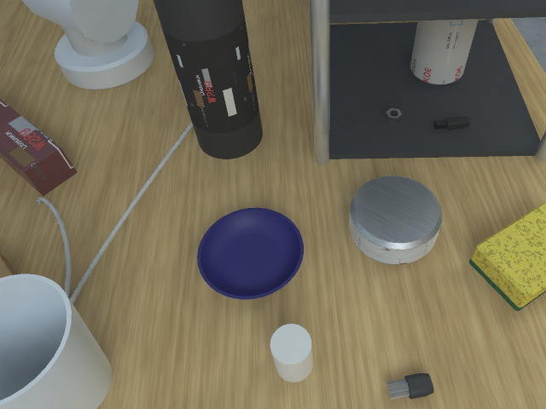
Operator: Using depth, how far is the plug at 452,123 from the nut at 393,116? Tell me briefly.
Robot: Straight line: 0.065 metres.
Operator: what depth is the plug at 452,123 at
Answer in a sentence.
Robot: That's 0.501 metres.
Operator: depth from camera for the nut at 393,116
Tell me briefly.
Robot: About 0.518 metres.
